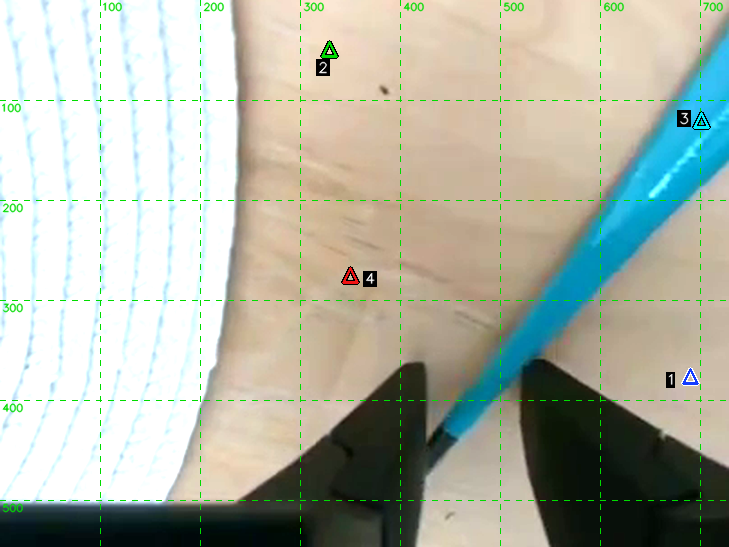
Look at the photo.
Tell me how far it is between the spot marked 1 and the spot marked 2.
80 millimetres

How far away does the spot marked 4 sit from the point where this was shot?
97 millimetres

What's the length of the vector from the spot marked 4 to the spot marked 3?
59 millimetres

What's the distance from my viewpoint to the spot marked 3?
83 millimetres

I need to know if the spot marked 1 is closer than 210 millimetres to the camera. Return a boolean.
true

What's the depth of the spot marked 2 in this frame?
88 millimetres

